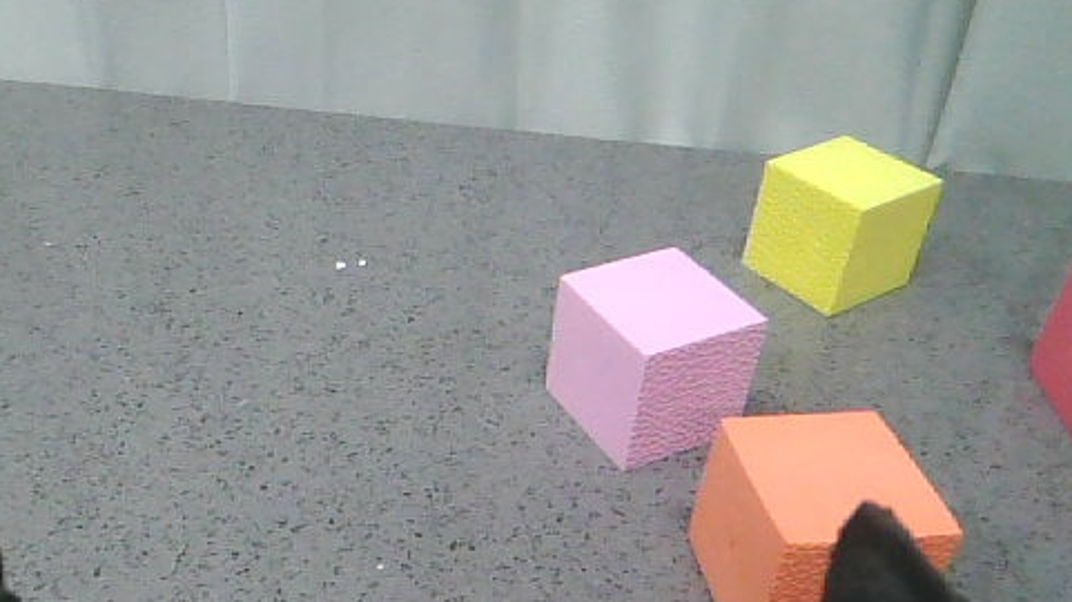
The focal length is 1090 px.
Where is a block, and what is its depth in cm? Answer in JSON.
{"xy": [658, 346], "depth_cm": 41.6}
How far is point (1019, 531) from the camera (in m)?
0.434
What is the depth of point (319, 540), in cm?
40.9
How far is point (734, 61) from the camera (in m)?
0.669
